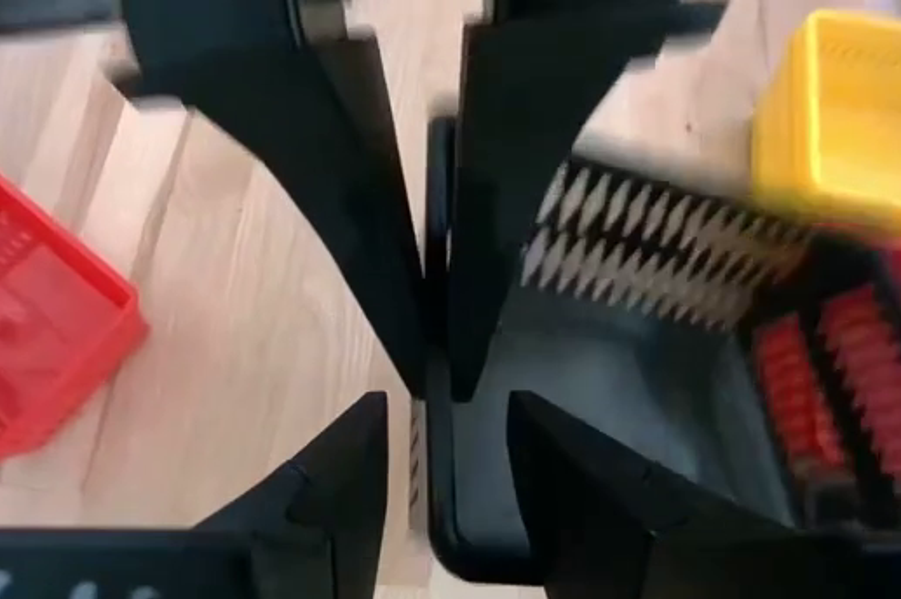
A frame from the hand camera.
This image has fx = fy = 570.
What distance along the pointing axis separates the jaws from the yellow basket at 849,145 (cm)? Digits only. 27.0
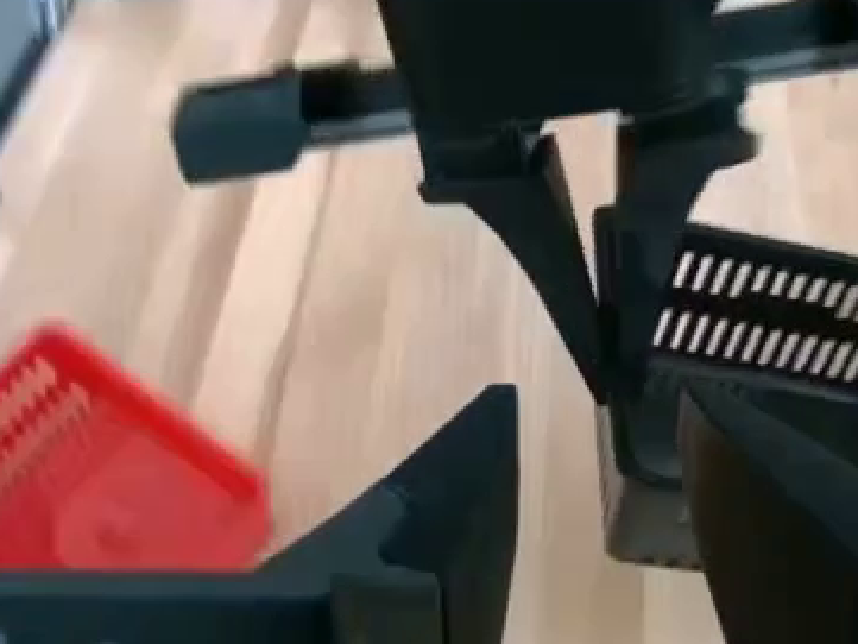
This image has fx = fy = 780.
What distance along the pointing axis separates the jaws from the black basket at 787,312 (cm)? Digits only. 14.8
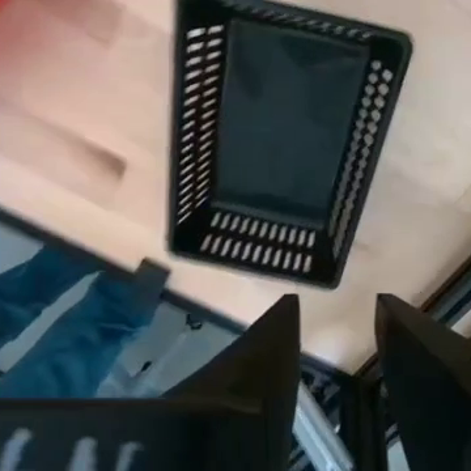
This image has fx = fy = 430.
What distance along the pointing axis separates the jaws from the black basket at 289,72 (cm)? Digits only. 17.1
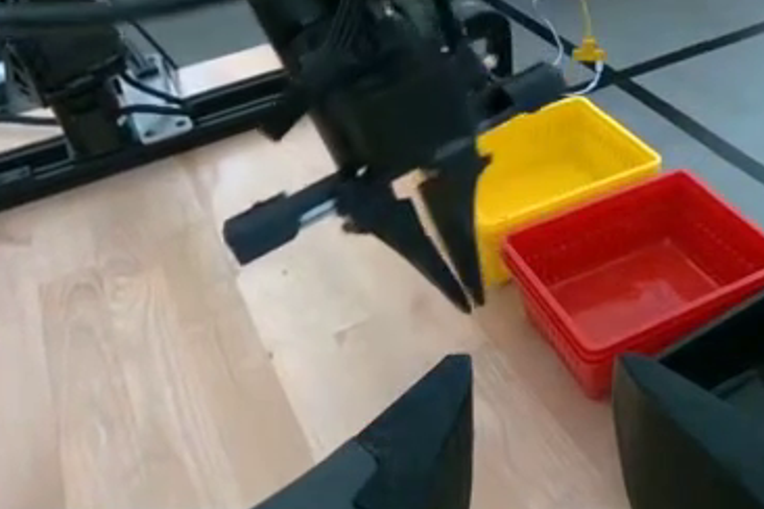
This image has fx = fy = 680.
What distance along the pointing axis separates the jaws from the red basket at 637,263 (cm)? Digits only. 37.6
